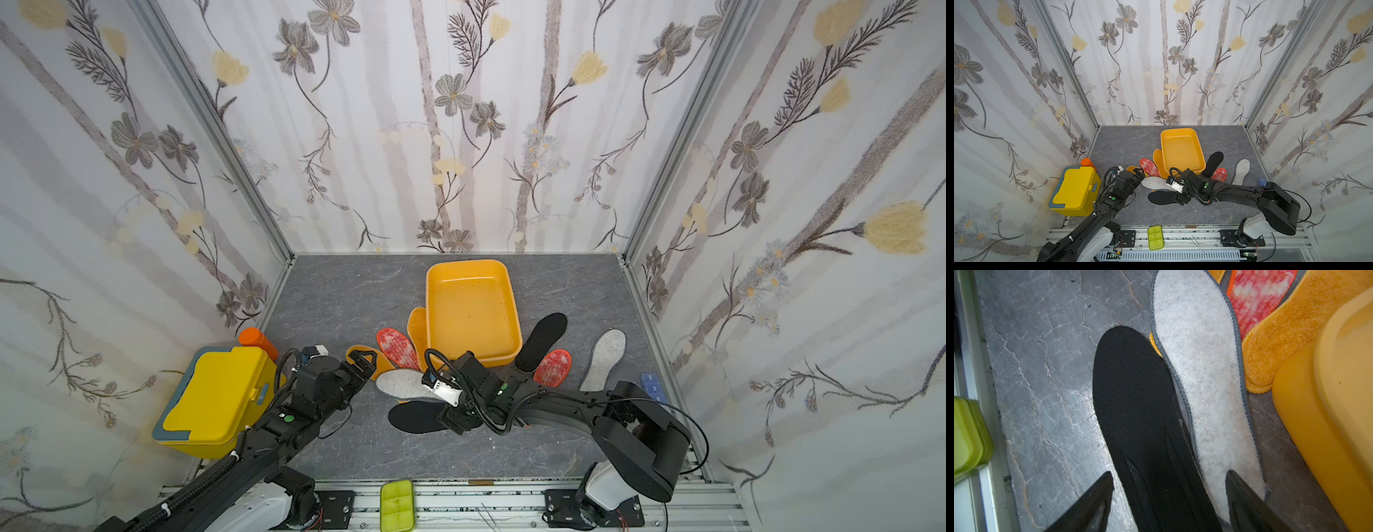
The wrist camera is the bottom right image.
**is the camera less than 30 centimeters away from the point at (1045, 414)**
yes

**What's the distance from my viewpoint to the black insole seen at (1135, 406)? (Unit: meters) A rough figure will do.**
0.15 meters

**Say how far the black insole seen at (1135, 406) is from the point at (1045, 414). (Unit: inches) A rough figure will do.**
4 inches

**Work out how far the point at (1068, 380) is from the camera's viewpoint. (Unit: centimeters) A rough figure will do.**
16 centimeters

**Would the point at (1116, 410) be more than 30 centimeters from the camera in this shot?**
no

